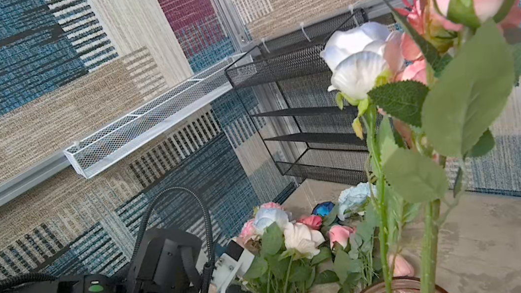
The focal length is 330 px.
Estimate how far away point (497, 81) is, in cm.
18.7
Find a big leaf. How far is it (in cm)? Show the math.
Position in the image: (465, 101)
Edge pixels: (445, 72), (501, 112)
Apparent size = sqrt((501 - 445)^2 + (112 - 72)^2) = 69 px
True size ≈ 4.0 cm
Distance from the camera = focal length * true size / apparent size = 330 * 4.0 / 69 = 19.1 cm
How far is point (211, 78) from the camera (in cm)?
81.8
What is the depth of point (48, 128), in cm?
64.8
